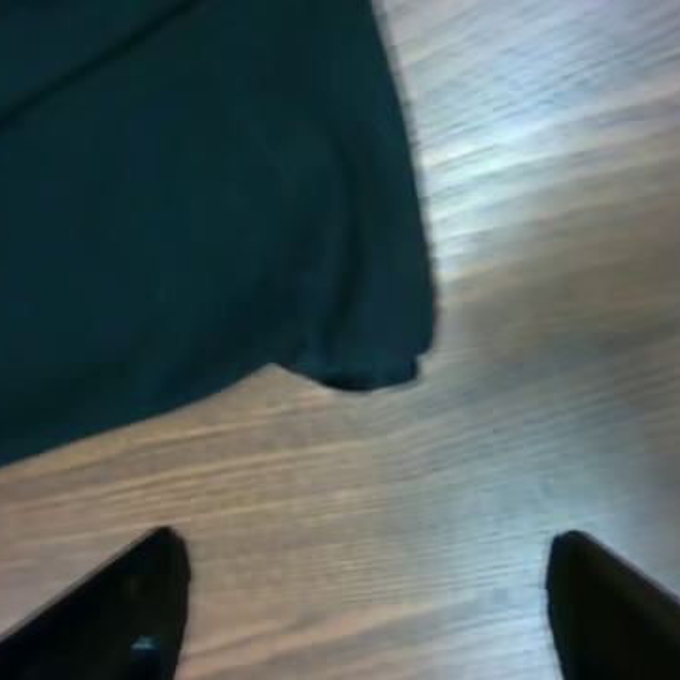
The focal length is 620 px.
Query: What distance is the black garment at column 93, row 204 from the camera at, in m? Number only.
Result: 0.239
Query: Relative to the hand, does the black garment at column 93, row 204 fall on the left or right?
Result: left
Query: Should the arm shift up or down, in the image from its camera, to be aimed at the black garment at column 93, row 204?
Result: up
